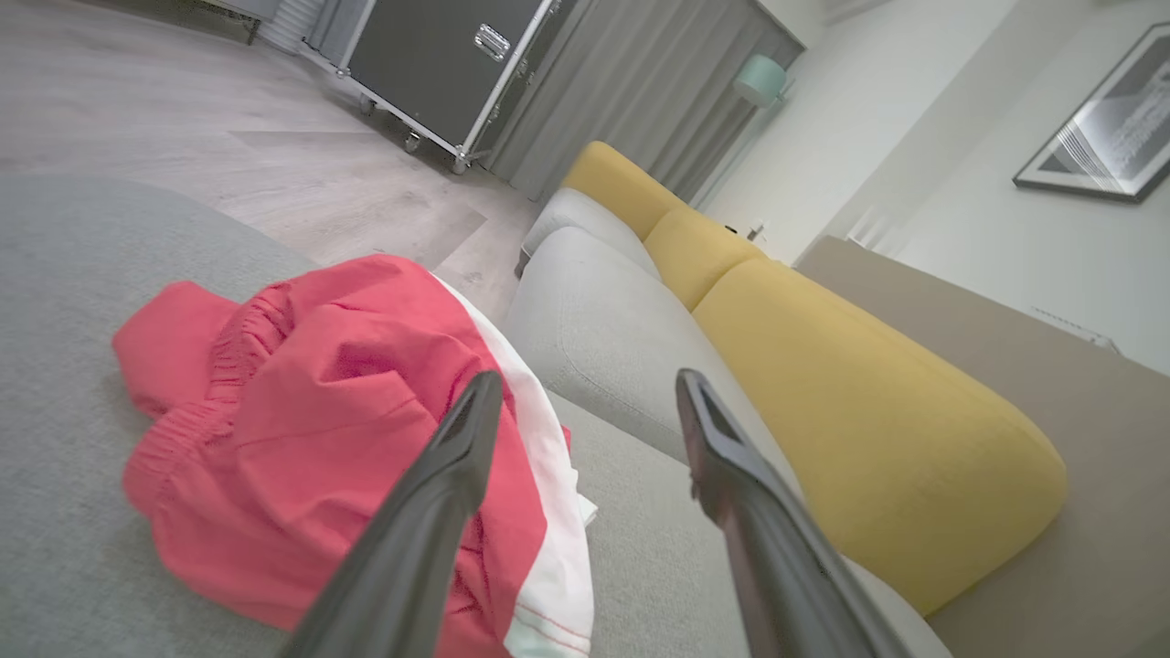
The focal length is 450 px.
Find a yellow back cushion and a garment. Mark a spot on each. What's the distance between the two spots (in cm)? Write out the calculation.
Yellow back cushion: pixel (928, 467), depth: about 69.9 cm
Garment: pixel (298, 385), depth: about 14.8 cm
Offset in the image plane: about 66.9 cm
Depth offset = 69.9 - 14.8 = 55.1 cm
Straight-line distance = sqrt(offset in the image plane^2 + depth offset^2) = sqrt(66.9^2 + 55.1^2) = 86.7 cm
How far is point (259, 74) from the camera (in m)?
1.85
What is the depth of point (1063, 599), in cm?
68.8
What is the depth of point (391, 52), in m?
2.11
